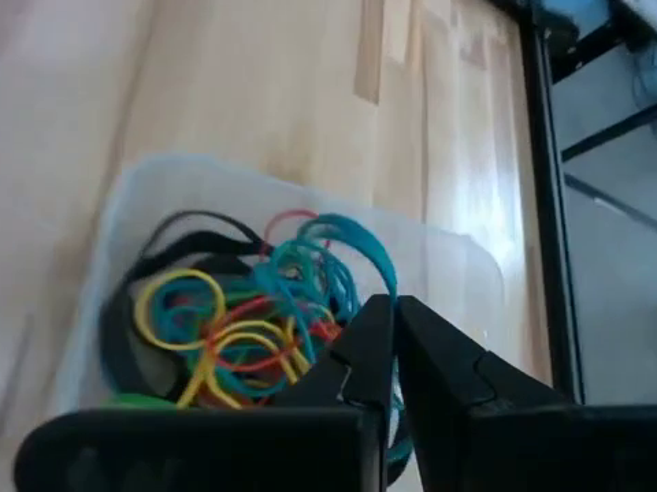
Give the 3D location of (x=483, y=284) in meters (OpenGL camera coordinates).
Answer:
(0.125, -0.031, -0.350)

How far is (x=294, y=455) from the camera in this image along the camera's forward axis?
0.112 feet

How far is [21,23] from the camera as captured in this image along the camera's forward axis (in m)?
0.24

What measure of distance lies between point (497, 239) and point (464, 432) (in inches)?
13.32

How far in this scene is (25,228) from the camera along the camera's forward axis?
21.5 cm

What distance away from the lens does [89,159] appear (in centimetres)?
23.6

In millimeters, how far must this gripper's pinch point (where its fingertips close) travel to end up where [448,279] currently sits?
237

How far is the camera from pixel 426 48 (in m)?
0.40

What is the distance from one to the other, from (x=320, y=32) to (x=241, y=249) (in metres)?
0.20

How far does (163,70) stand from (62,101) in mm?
59

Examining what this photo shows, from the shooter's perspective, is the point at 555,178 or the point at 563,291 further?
the point at 555,178

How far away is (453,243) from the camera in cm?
34.6

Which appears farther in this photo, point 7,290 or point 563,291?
point 563,291

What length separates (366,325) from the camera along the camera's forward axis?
86mm

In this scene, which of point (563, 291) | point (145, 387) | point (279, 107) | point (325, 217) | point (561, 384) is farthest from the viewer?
point (563, 291)

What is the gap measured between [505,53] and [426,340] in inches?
18.74

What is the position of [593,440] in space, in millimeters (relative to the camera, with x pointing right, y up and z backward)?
(22, -16, -35)

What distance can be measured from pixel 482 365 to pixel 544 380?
33.5 centimetres

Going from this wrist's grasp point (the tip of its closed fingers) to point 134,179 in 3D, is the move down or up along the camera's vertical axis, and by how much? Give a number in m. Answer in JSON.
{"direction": "up", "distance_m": 0.054}

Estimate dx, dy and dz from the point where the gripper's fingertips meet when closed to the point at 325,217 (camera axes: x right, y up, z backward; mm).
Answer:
(-19, 32, -116)

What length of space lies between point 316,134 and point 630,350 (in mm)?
2077

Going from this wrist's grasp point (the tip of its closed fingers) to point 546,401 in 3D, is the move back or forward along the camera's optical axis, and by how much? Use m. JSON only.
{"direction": "back", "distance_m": 0.050}

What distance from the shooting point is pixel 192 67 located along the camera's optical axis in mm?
280

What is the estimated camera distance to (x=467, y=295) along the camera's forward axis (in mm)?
338

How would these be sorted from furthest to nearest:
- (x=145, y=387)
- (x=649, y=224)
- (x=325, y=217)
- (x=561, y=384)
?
(x=649, y=224)
(x=561, y=384)
(x=325, y=217)
(x=145, y=387)

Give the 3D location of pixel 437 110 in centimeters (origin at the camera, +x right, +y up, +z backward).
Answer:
(9.5, 11.9, -38.1)

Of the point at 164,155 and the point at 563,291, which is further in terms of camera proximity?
the point at 563,291
